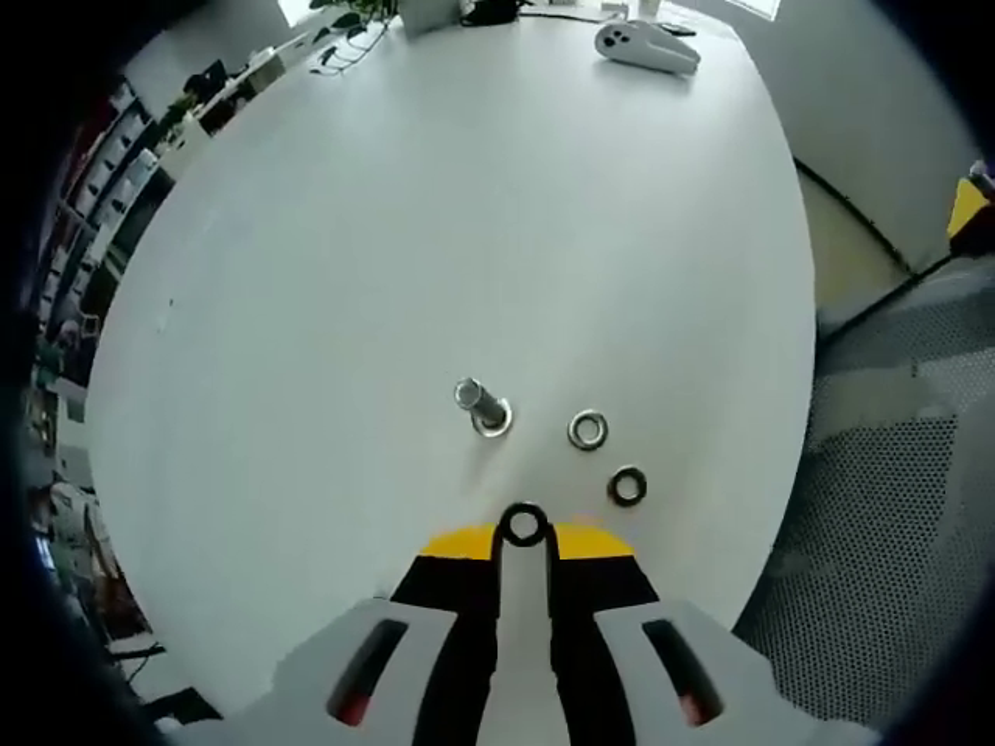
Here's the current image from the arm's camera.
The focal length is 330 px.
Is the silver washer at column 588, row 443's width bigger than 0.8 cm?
yes
